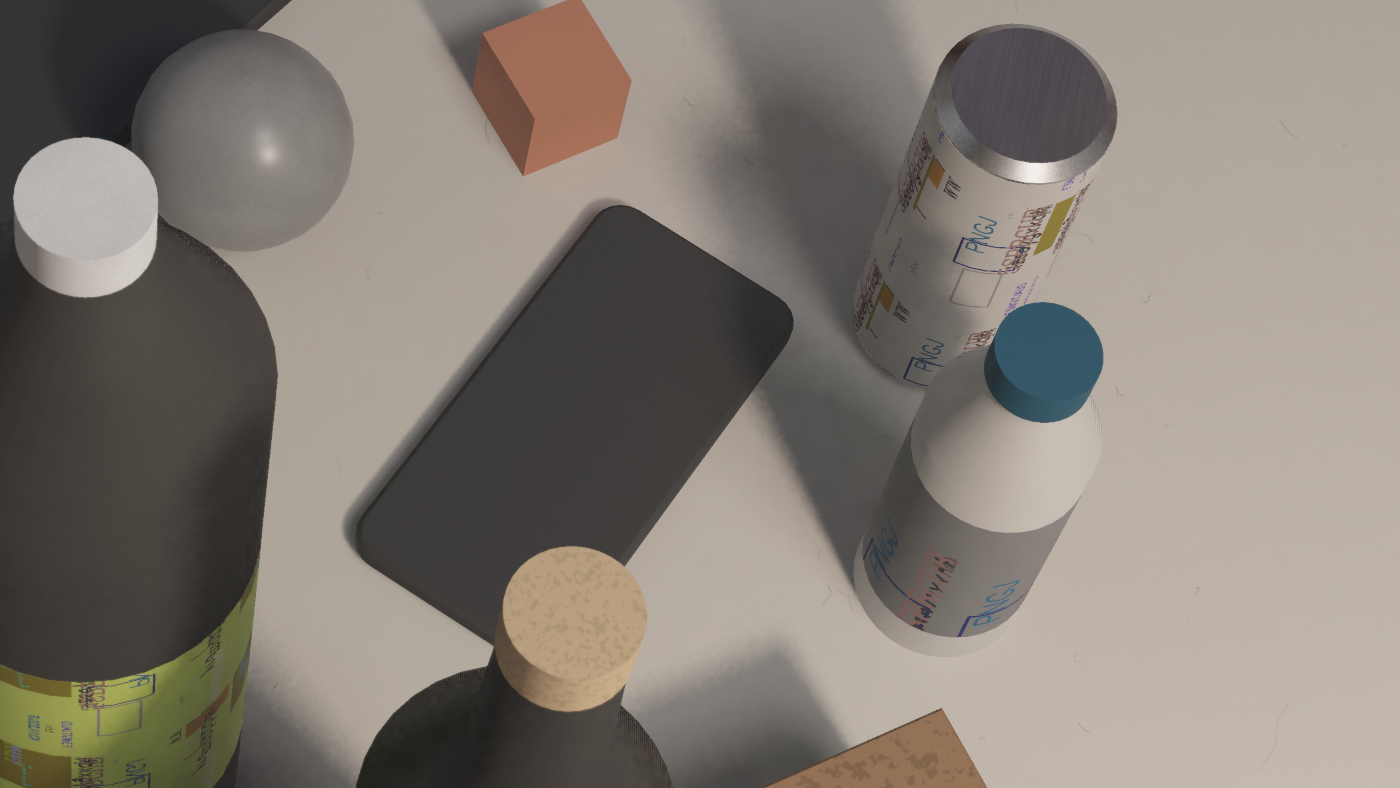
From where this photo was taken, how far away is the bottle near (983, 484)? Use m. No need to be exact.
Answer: Roughly 1.01 m from the viewpoint.
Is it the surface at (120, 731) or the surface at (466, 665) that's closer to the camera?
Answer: The closer one is the surface at (120, 731).
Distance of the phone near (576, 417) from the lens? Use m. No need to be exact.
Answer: It's roughly 1.11 m from the lens.
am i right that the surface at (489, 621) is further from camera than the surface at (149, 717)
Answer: Yes
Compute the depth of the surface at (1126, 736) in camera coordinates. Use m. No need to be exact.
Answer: Looks like 1.10 m.
